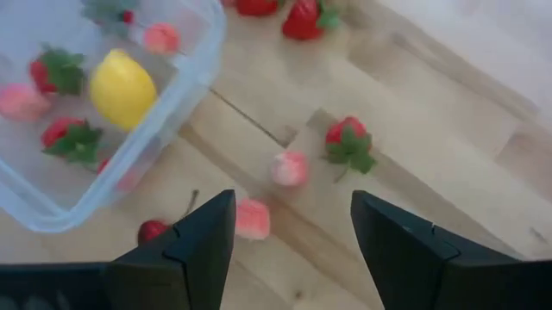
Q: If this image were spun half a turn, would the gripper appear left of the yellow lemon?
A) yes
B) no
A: A
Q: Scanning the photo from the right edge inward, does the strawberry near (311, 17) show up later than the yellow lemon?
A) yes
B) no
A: B
